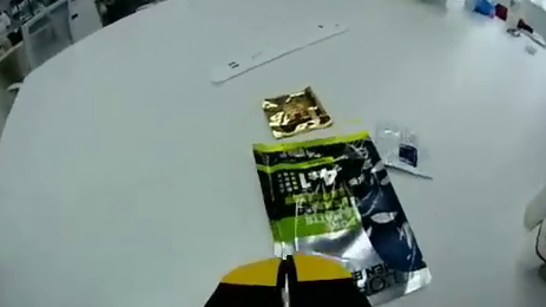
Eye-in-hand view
Query: Reading the image from its top edge downward, does the gold sachet near [294, 112] come after the green-and-dark pouch near [337, 216]?
Result: no
Query: Ranking the objects by how close they appear to the image's bottom edge, closest first, does the green-and-dark pouch near [337, 216] rank above the gold sachet near [294, 112]?
Result: yes
